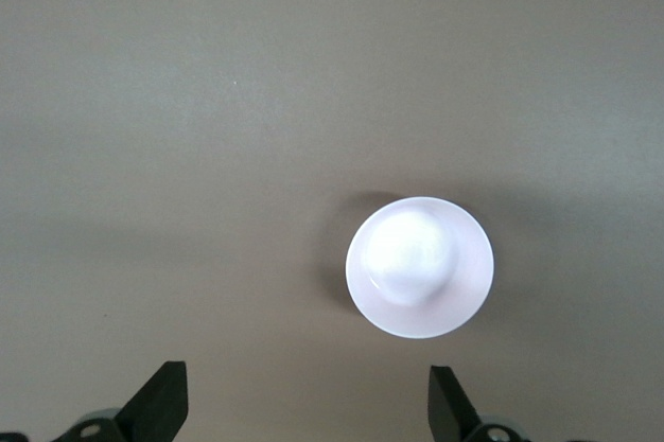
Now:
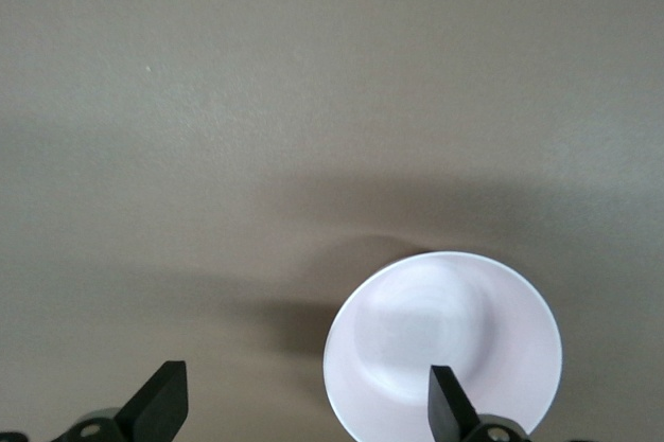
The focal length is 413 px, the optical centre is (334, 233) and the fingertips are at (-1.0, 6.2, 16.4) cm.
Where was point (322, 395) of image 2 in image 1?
[342, 294]
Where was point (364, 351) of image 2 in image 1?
[371, 268]
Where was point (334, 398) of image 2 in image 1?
[353, 290]
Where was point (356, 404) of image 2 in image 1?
[367, 299]
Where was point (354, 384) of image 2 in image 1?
[365, 288]
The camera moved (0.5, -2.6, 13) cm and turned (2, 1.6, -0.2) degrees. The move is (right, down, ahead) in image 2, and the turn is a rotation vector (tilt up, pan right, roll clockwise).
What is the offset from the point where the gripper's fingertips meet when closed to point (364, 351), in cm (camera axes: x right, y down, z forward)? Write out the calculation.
Same point in image 1: (371, 268)
Lens distortion: small
Without the rotation = (371, 268) rotated by (-2, -1.6, 0.2) degrees = (359, 283)
Disparity in y = 283 - 351 = -68 px
Pixels from centre = 283 - 233 = 50 px
Depth = (focal length * move down - pixels from centre * move ahead) / disparity = (413 * (-2.6) - 50 * 13) / (-68) = (-1073.8 - 650) / (-68) = -1723.8 / (-68) = 25.3 cm
Right of the camera = (x - centre x) * depth / focal length = (364 - 334) * 25.3 / 413 = 1.8 cm
Down from the camera = (y - centre y) * depth / focal length = (351 - 233) * 25.3 / 413 = 7.2 cm
From the fingertips = (right, down, depth) - fingertips = (1.8, 7.2, 25.3) - (-1.0, 6.2, 16.4) = (2.8, 1.0, 8.9) cm
Between the fingers? no
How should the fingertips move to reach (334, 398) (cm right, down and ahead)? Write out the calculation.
Same point in image 1: (353, 290)
Lens distortion: small
Without the rotation = (353, 290) rotated by (-2, -1.6, 0.2) degrees = (341, 305)
Disparity in y = 305 - 398 = -93 px
Pixels from centre = 305 - 233 = 72 px
Depth = (focal length * move down - pixels from centre * move ahead) / disparity = (413 * (-2.6) - 72 * 13) / (-93) = (-1073.8 - 936) / (-93) = -2009.8 / (-93) = 21.6 cm
Right of the camera = (x - centre x) * depth / focal length = (334 - 334) * 21.6 / 413 = 0.0 cm
Down from the camera = (y - centre y) * depth / focal length = (398 - 233) * 21.6 / 413 = 8.6 cm
From the fingertips = (right, down, depth) - fingertips = (0.0, 8.6, 21.6) - (-1.0, 6.2, 16.4) = (1.0, 2.4, 5.2) cm
Between the fingers? no
